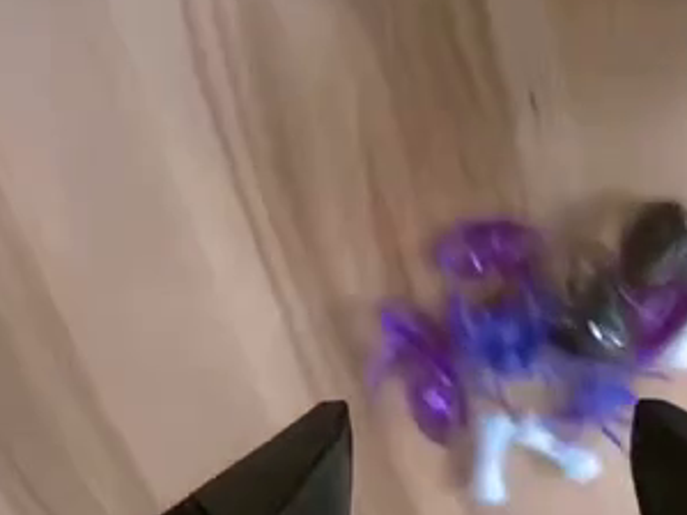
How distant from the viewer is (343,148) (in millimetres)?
169

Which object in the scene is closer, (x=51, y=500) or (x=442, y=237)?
(x=442, y=237)

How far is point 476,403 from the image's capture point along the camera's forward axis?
0.594 ft

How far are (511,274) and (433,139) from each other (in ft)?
0.120

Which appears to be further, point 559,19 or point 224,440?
point 224,440

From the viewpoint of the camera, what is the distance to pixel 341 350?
183 millimetres

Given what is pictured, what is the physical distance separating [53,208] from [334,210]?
0.063 metres

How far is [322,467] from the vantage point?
0.083m

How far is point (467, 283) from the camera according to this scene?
175 millimetres

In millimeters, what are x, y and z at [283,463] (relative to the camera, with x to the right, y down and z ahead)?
(-6, 22, 81)

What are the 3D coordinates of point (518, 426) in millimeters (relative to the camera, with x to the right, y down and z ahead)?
(45, 43, 183)

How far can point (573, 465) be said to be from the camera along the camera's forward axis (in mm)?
186

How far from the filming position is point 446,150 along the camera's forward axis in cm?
16.8

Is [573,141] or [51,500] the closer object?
[573,141]

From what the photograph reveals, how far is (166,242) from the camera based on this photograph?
0.585 feet

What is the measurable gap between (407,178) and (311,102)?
27 mm

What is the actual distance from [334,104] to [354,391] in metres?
0.070

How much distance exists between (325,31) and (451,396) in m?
0.090

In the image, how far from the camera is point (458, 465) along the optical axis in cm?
19.0

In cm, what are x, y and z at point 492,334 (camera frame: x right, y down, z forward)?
(3.6, 1.8, 17.4)

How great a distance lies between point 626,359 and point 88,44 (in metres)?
0.140
